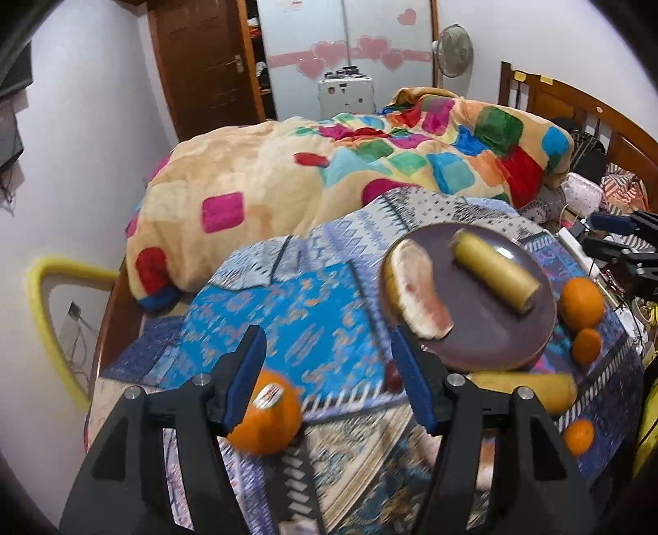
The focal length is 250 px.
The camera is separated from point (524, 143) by 45.5 cm.
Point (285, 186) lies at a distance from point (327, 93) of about 128.5 cm.
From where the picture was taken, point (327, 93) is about 134.2 cm away.
